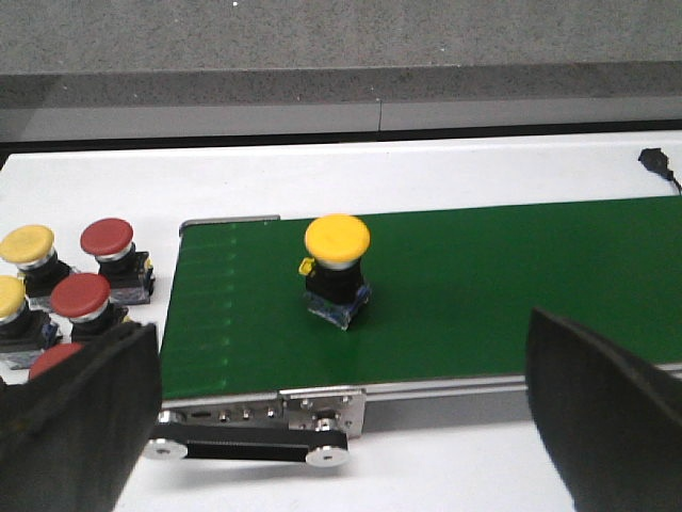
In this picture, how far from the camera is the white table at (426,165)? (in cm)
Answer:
56.6
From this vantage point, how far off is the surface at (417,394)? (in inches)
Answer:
13.0
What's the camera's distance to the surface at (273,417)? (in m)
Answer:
0.320
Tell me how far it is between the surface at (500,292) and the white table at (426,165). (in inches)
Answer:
9.1
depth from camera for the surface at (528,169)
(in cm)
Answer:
56.1
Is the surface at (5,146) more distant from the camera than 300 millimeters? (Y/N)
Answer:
Y
